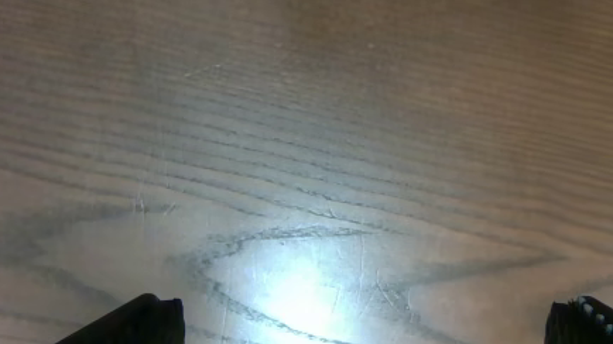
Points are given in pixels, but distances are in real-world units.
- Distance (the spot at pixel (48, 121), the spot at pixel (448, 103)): 7.7 inches
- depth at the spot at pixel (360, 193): 9.7 inches
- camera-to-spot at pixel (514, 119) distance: 9.2 inches
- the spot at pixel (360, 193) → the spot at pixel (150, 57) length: 4.9 inches
